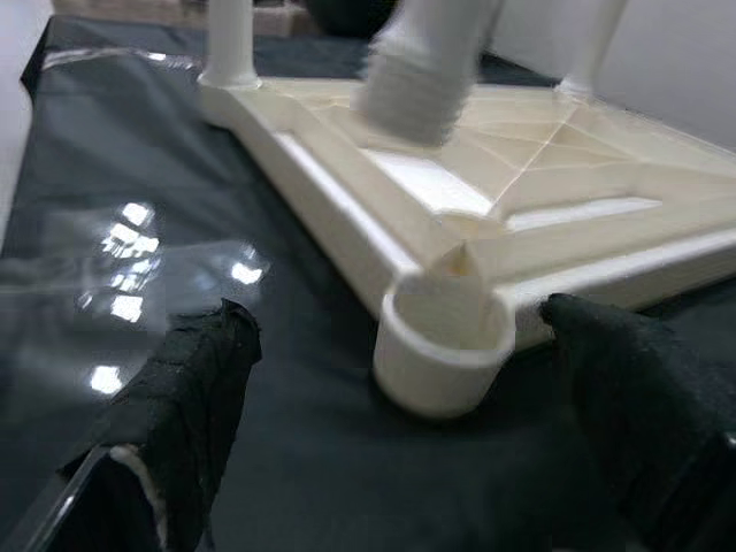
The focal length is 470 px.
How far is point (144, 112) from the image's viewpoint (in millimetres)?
412

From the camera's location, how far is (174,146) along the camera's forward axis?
14.39 inches

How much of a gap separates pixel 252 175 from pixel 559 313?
0.947 feet

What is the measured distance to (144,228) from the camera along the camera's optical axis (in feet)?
0.891

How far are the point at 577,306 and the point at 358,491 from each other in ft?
0.353

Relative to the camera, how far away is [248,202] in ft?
1.029

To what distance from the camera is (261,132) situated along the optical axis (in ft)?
1.123

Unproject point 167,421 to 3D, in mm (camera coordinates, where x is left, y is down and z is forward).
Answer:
(27, 19, 63)

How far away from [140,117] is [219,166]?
110mm

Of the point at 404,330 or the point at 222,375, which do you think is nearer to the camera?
the point at 222,375

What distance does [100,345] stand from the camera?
0.197 m

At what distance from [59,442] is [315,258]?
0.492 feet

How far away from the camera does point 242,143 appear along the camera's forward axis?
0.391 meters

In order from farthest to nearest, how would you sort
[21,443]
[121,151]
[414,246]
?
1. [121,151]
2. [414,246]
3. [21,443]

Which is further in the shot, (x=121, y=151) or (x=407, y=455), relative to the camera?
(x=121, y=151)

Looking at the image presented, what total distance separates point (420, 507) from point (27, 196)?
279 mm

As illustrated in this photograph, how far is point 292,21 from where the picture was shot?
915 mm

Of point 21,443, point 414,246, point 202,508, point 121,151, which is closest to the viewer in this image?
point 202,508

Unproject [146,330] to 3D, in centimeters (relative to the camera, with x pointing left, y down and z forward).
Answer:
(9.9, 2.4, 20.8)

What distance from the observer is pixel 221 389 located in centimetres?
8.0

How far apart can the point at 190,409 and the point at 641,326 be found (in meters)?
0.073

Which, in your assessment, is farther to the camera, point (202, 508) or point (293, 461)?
point (293, 461)

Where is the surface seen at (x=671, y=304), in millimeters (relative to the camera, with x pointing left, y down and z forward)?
(-185, 17, 290)
